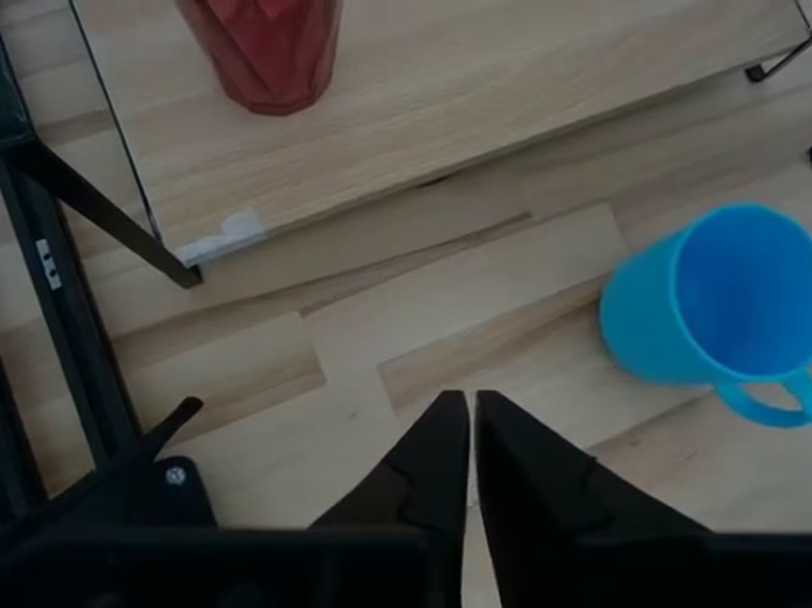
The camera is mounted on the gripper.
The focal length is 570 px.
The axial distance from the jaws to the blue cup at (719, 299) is 8.8 in.
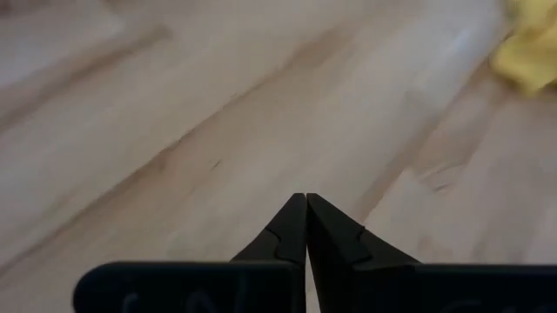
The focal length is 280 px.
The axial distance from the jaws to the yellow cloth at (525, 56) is 9.5 in.
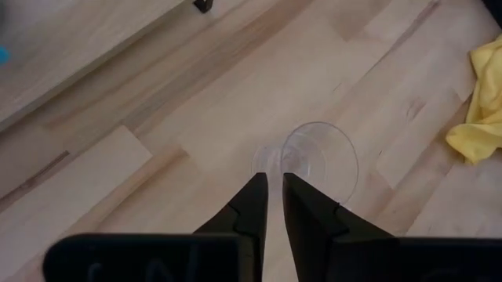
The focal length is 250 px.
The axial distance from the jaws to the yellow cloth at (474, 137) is 9.1 in.
